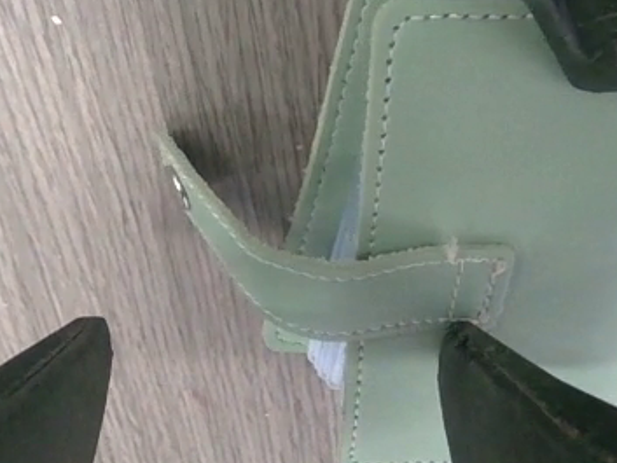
How far into the scene is the spot at pixel <458, 179>, counting from the camera? Reply in plain English.
=> 12.7 cm.
Is it the spot at pixel <402, 168> or the spot at pixel <539, 346> that's closer to the camera? Reply in plain English.
=> It looks like the spot at pixel <402, 168> is nearer.
Tell me the distance from the viewpoint to the spot at pixel <343, 191>. Reply in plain English.
=> It's about 14.5 cm away.
